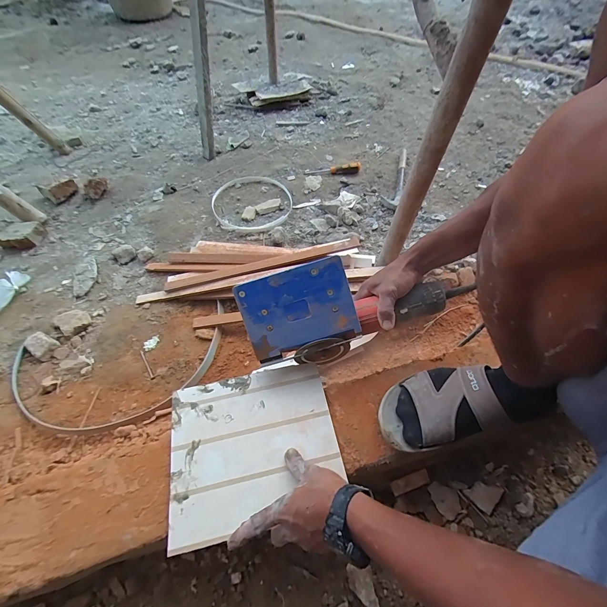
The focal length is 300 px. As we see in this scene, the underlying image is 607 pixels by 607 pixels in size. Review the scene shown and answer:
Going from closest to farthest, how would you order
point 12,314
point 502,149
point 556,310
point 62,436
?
point 556,310
point 62,436
point 12,314
point 502,149

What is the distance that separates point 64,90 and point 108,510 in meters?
1.992

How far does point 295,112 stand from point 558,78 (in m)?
1.285

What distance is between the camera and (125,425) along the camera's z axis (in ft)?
1.965

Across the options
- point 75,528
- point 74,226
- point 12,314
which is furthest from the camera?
point 74,226

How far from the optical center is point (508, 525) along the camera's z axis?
0.475 meters

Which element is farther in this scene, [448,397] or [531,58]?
[531,58]

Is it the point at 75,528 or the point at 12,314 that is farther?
the point at 12,314

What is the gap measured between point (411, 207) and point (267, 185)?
620 millimetres

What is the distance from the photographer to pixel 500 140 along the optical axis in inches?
46.51

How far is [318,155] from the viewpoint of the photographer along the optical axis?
3.694 feet

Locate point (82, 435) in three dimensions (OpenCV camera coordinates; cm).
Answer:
(-44.3, 26.4, 60.3)

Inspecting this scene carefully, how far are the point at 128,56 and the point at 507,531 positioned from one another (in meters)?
2.643

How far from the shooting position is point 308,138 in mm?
1201

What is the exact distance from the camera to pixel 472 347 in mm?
557

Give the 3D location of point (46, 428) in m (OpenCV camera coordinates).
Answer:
(-0.520, 0.253, 0.610)

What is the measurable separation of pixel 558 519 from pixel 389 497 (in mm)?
251

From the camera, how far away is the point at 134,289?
80.7 centimetres

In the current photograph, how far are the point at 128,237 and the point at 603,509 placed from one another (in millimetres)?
1101

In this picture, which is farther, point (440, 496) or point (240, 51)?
point (240, 51)

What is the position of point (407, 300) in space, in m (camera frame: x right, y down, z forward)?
(0.170, -0.004, 0.495)

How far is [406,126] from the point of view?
4.121ft

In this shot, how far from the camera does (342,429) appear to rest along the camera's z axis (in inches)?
18.86
